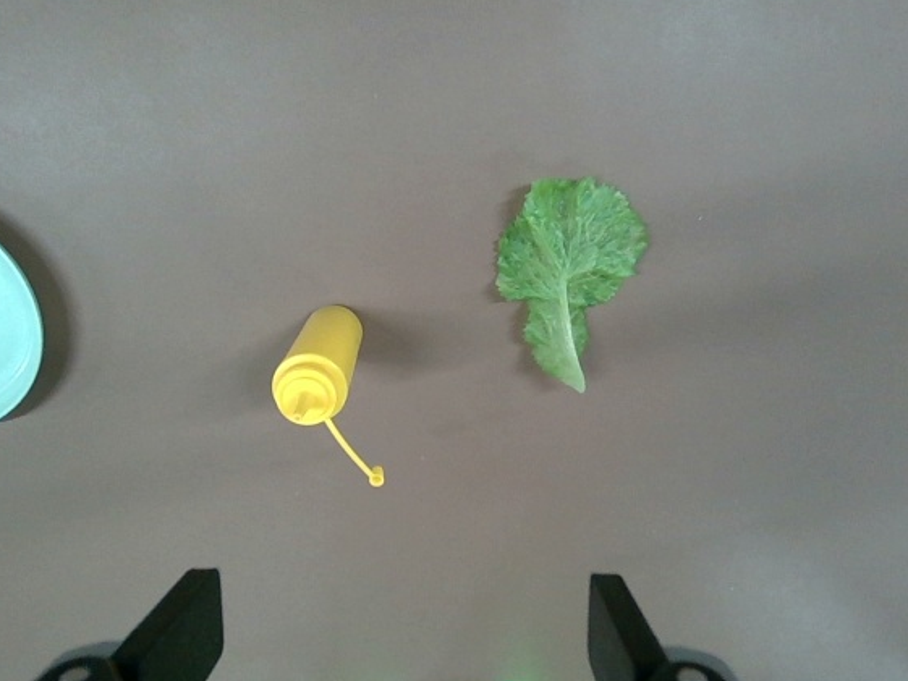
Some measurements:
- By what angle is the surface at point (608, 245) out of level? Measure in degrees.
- roughly 14°
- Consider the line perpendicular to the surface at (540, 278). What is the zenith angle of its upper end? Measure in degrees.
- roughly 24°
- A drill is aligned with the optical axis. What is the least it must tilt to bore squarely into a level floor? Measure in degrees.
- roughly 18°
